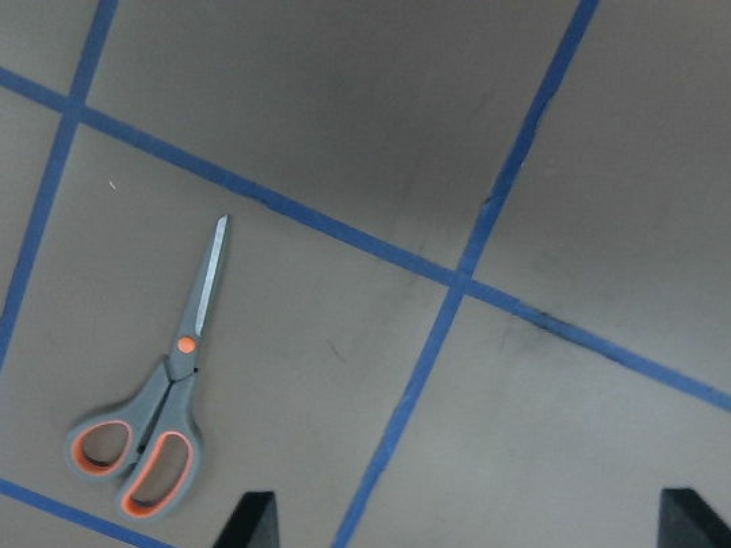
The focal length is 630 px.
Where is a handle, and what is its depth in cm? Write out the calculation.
Position in the image: (163, 474)
Endpoints: (150, 441), (199, 465)
Size in pixels = sqrt((199 - 150)^2 + (465 - 441)^2) = 55 px
Actual size: about 3.1 cm
Depth = focal length * actual size / size in pixels = 630 * 3.1 / 55 = 35.5 cm
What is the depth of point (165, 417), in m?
0.367
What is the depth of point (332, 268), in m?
0.361
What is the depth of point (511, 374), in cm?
37.1
